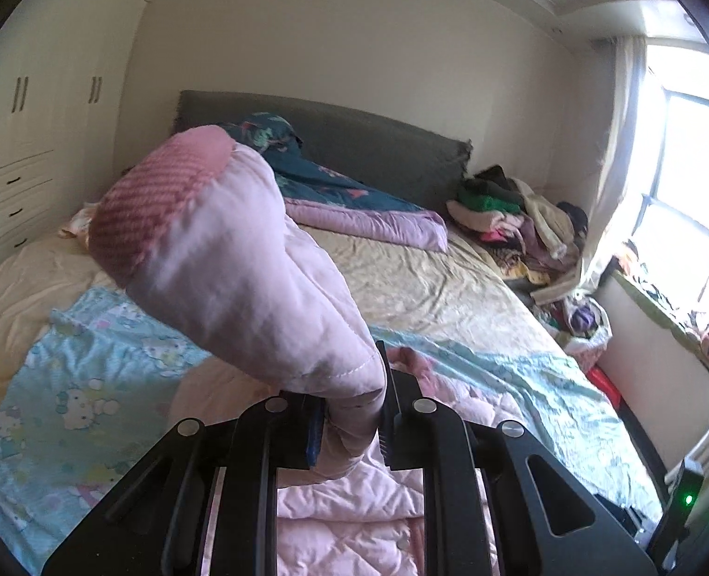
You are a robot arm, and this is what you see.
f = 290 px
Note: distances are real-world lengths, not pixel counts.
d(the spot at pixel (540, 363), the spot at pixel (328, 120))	6.0ft
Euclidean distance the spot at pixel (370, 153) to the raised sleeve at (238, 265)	6.4ft
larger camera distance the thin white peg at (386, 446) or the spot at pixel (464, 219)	no thin white peg visible
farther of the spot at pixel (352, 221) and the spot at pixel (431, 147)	the spot at pixel (431, 147)
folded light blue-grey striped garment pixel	not in frame
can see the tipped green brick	NO
